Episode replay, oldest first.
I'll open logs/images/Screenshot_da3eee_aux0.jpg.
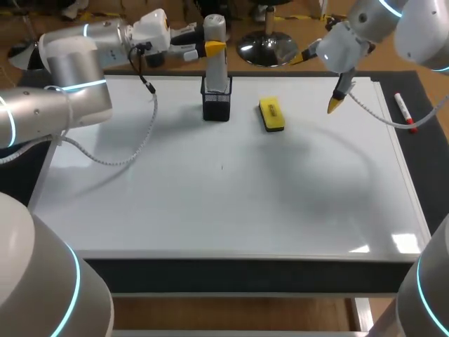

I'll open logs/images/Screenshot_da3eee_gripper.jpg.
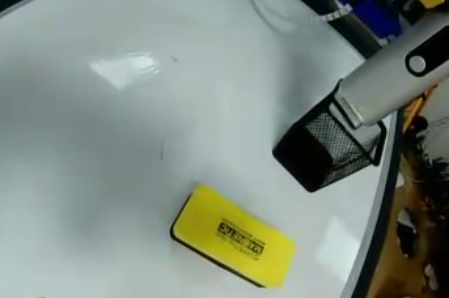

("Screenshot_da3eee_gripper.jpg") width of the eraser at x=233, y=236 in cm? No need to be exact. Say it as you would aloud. five centimetres
